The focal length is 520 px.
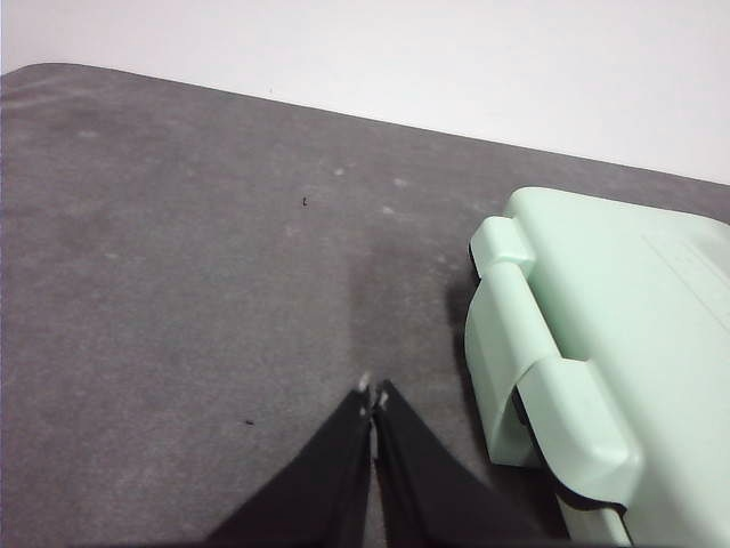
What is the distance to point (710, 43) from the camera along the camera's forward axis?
2.104 ft

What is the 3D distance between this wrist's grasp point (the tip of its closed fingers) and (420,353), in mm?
198

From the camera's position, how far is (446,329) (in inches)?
13.50

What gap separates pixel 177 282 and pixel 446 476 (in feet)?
0.931

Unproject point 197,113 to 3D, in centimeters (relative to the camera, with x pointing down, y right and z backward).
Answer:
(-18.0, -19.6, -58.1)

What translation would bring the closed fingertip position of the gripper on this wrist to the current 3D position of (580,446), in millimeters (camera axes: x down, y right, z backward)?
(30, 70, -57)

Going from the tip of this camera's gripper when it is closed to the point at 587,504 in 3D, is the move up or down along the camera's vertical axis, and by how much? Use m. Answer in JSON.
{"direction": "down", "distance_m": 0.052}

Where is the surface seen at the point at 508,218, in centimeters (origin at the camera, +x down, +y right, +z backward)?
(-3.5, 8.5, -32.6)

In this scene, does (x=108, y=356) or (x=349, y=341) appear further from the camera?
(x=349, y=341)

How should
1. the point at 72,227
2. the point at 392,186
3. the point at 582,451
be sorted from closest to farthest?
the point at 582,451 < the point at 72,227 < the point at 392,186

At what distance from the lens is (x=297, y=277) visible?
35.8 centimetres

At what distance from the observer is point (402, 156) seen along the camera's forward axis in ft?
1.948

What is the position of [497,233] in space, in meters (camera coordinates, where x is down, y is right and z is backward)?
(-0.024, 0.072, -0.299)

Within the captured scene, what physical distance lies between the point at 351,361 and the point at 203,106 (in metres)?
0.430

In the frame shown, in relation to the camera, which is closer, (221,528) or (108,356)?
(221,528)

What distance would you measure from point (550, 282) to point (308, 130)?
16.52 inches

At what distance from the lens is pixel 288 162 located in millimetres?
517

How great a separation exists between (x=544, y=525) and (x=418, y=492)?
7.67 inches

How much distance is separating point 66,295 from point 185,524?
0.163 meters

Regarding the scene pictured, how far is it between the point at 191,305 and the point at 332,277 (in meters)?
0.098

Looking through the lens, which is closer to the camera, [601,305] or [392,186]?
[601,305]

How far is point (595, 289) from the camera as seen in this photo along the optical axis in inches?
9.70

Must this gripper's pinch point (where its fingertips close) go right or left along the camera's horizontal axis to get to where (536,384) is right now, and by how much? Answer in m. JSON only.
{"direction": "right", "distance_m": 0.065}

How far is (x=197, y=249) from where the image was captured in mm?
362

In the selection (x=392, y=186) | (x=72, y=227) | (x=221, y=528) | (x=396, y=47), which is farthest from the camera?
(x=396, y=47)

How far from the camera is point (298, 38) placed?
2.061 feet

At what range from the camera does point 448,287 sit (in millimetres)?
386
